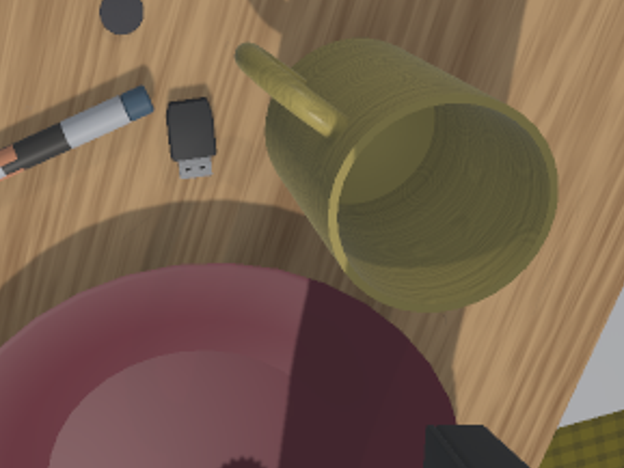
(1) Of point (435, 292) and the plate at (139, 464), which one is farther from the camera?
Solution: plate at (139, 464)
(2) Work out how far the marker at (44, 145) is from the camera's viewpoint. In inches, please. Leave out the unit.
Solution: 14.5
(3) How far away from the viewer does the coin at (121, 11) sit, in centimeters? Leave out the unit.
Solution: 36.7
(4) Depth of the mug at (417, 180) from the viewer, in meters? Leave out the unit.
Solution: 0.417
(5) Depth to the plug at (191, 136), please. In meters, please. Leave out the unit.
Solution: 0.389
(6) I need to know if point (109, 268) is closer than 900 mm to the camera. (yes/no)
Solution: Yes
